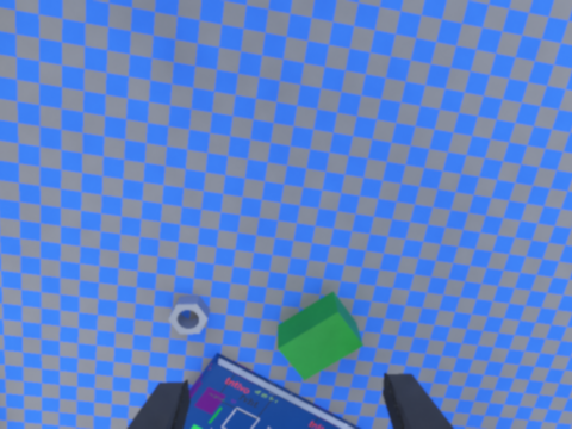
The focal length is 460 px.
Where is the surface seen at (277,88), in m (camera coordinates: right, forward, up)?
(-0.004, 0.232, 0.063)

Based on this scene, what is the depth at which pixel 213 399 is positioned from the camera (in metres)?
0.280

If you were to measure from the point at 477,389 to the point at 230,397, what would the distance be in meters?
0.159

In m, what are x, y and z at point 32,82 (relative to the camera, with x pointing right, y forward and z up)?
(-0.123, 0.229, 0.064)

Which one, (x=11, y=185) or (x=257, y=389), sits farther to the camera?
(x=257, y=389)

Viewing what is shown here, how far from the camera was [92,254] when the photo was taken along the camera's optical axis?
0.259 metres

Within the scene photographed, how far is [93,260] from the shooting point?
0.260m

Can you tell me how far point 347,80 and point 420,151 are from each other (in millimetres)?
55

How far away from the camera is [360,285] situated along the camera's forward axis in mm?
269

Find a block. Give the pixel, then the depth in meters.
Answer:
[318, 336], 0.252 meters

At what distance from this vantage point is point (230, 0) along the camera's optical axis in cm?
21.8

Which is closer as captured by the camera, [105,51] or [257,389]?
[105,51]

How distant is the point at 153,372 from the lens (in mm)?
285

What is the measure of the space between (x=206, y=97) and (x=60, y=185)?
0.298 feet

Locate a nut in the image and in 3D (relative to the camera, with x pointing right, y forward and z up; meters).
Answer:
[187,323], at (-0.057, 0.269, -0.063)

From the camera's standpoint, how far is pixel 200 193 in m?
0.249

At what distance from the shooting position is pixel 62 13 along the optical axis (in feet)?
0.719

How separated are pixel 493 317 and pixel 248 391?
0.156 m
